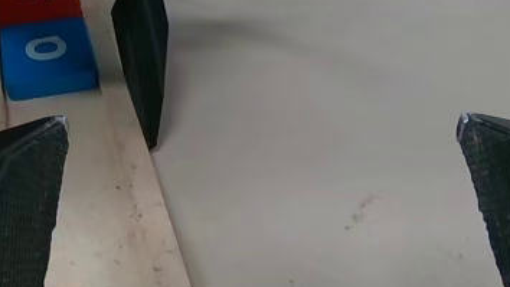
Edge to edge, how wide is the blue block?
3.1cm or so.
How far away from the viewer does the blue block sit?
The camera is 19.7cm from the blue block.
